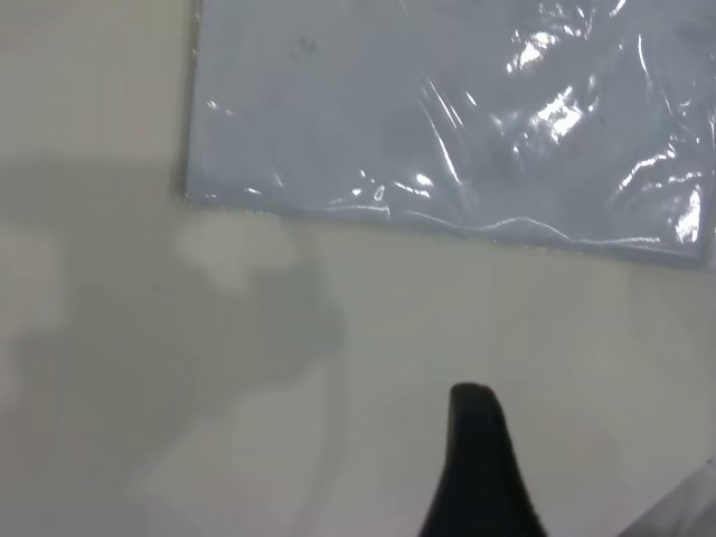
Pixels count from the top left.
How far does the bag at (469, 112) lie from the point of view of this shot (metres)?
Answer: About 0.379 m.
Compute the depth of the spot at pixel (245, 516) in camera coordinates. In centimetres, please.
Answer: That's 36.0 cm.
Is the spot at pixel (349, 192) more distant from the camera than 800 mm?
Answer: Nope
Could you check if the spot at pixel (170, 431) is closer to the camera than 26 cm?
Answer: Nope
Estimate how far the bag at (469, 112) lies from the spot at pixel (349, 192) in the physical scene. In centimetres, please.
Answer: Straight line: 8.2 cm.
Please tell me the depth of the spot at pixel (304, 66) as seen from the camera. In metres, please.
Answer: 0.348 m or so.
